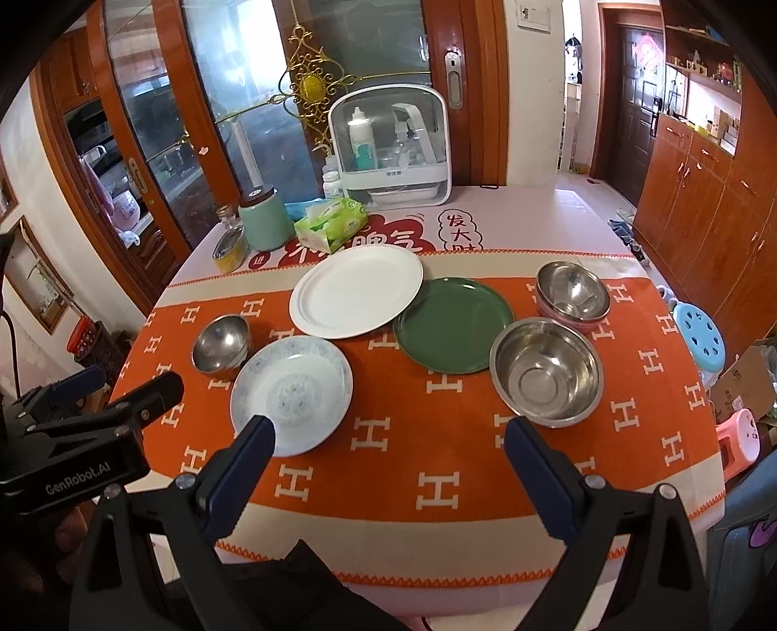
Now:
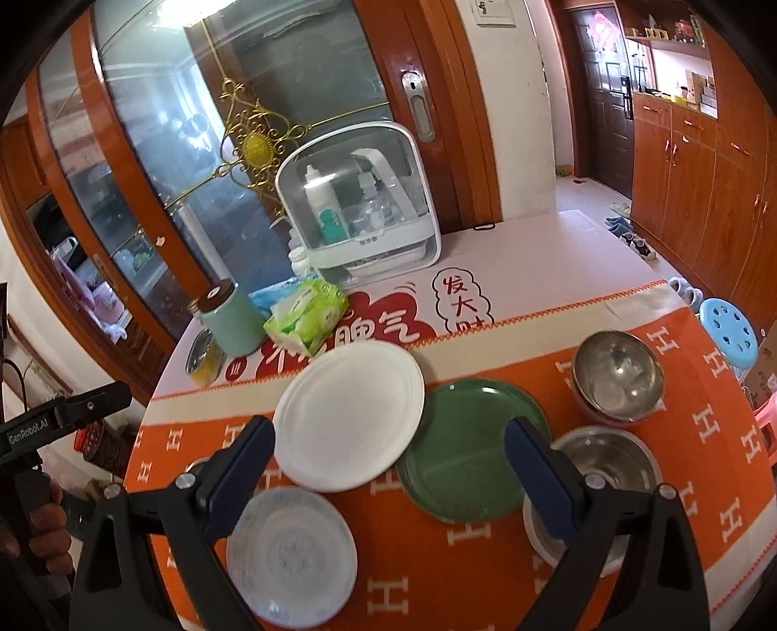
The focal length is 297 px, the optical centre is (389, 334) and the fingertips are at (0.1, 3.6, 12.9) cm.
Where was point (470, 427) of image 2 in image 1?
[453, 310]
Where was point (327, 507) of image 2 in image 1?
[331, 351]
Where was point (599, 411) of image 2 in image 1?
[551, 305]
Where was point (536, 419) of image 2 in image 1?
[504, 312]
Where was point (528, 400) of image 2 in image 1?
[500, 297]
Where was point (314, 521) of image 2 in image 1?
[316, 366]
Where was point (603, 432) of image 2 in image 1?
[554, 323]
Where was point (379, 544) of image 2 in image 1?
[368, 389]
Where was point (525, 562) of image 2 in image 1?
[488, 418]
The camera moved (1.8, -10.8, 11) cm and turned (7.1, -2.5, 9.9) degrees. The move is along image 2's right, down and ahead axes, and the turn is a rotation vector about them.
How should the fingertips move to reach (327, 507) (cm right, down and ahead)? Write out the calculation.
In image 1: (331, 351)
Lens distortion: too large to triangulate
Estimated depth ≈ 28.2 cm
Right of the camera ≈ -6.9 cm
Down from the camera ≈ 19.1 cm
Offset = (right, down, depth) − fingertips = (-6.9, 19.1, 28.2) − (0.1, 3.6, 12.9) = (-7.0, 15.5, 15.3) cm
Between the fingers? no
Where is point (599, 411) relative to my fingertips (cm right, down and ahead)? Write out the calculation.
In image 1: (551, 305)
Lens distortion: too large to triangulate
Estimated depth ≈ 23.1 cm
Right of the camera ≈ 20.5 cm
Down from the camera ≈ 7.6 cm
Offset = (right, down, depth) − fingertips = (20.5, 7.6, 23.1) − (0.1, 3.6, 12.9) = (20.4, 4.0, 10.2) cm
Between the fingers? no
